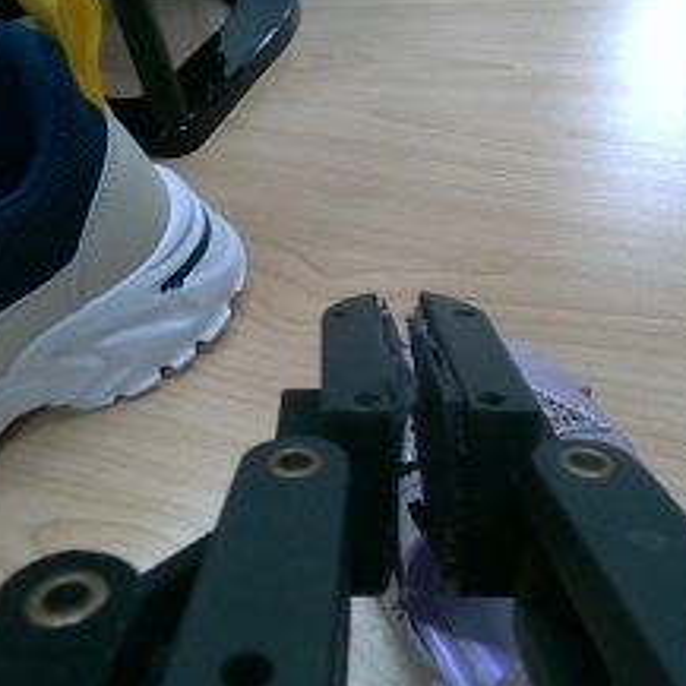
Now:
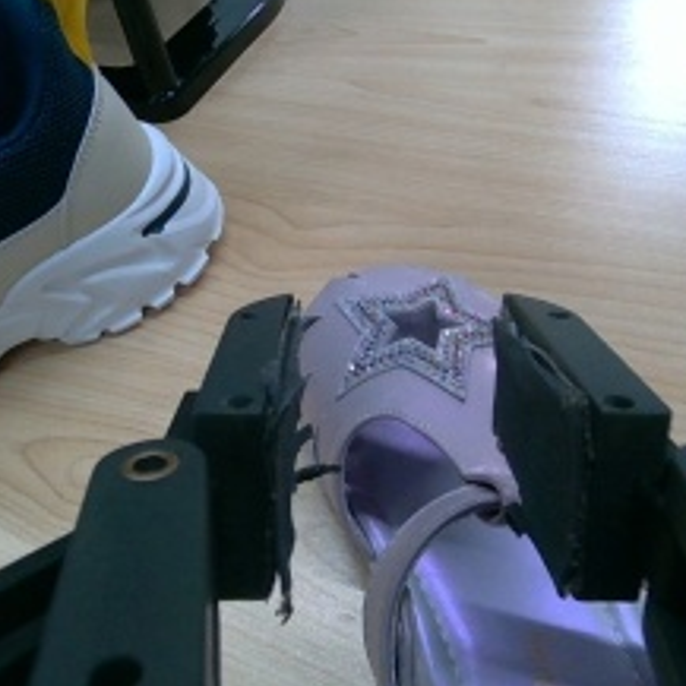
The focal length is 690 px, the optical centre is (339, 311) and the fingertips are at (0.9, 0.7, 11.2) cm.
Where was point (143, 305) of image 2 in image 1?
[162, 365]
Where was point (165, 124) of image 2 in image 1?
[178, 160]
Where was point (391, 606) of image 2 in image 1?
out of view
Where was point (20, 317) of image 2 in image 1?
[28, 385]
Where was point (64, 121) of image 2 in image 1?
[76, 174]
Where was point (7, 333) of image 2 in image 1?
[14, 403]
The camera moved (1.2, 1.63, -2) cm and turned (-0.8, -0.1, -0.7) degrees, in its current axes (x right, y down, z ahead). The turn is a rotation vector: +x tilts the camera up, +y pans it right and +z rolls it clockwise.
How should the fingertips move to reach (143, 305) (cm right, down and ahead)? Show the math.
Match in image 1: (162, 365)
Lens distortion: small
With the camera's turn undone = (162, 365) rotated by (0.8, 0.1, 0.7) degrees = (163, 353)
Shift in y = 353 − 305 = 48 px
Pixels from centre = 353 − 311 = 42 px
Depth = (focal length × move down − pixels from centre × move ahead) ÷ shift = (690 × 1.63 − 42 × (-2)) ÷ 48 = (1124.7 − (-84)) ÷ 48 = 1208.7 ÷ 48 = 25.2 cm
Right of the camera = (x − centre x) × depth ÷ focal length = (143 − 339) × 25.2 ÷ 690 = -7.2 cm
Down from the camera = (y − centre y) × depth ÷ focal length = (305 − 311) × 25.2 ÷ 690 = -0.2 cm
From the fingertips = (right, down, depth) − fingertips = (-7.2, -0.2, 25.2) − (0.9, 0.7, 11.2) = (-8.1, -0.9, 14.0) cm
Would closing now pinch that exact spot? no
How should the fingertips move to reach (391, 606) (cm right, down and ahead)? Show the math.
Match in image 1: out of view, so can't triangulate
Depth by eye ≈ 9.1 cm
Right of the camera = (x − centre x) × depth ÷ focal length = (391 − 339) × 9.1 ÷ 690 = 0.7 cm
Down from the camera = (y − centre y) × depth ÷ focal length = (606 − 311) × 9.1 ÷ 690 = 3.9 cm
From the fingertips = (right, down, depth) − fingertips = (0.7, 3.9, 9.1) − (0.9, 0.7, 11.2) = (-0.2, 3.2, -2.1) cm
Would closing now pinch that exact spot? no
